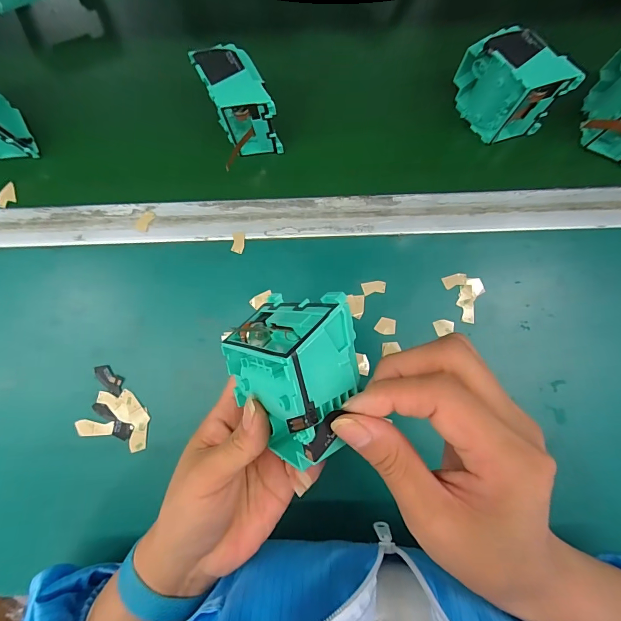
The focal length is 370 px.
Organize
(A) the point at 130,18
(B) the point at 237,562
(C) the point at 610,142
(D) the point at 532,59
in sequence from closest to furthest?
(B) the point at 237,562 < (D) the point at 532,59 < (C) the point at 610,142 < (A) the point at 130,18

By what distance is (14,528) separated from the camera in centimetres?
31.6

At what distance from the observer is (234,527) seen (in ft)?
0.706

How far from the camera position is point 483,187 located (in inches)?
15.26

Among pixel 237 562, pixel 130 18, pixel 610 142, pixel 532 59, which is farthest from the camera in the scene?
pixel 130 18

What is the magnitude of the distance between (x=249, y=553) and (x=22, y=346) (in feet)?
0.922

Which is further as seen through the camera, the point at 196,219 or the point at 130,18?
the point at 130,18

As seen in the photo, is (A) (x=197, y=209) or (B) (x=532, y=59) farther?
(A) (x=197, y=209)

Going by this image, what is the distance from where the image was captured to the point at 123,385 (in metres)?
0.330

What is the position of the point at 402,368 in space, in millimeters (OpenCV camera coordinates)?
(41, 26, 166)

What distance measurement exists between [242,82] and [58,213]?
213 mm

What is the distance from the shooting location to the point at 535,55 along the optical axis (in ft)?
0.916

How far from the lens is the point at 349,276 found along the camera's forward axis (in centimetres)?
33.4

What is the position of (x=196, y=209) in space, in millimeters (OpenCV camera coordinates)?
(-106, -93, 347)

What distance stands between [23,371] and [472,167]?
474 mm

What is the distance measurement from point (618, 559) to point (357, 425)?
25.4 centimetres

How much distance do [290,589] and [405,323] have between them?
8.28 inches

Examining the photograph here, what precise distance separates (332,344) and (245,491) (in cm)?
12.1

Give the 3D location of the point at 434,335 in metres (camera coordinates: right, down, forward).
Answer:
(0.108, 0.022, 0.325)

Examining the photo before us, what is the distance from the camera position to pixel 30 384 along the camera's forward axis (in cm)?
33.9

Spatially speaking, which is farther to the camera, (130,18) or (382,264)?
(130,18)

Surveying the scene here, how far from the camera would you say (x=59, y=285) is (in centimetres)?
34.2

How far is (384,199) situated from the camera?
343mm
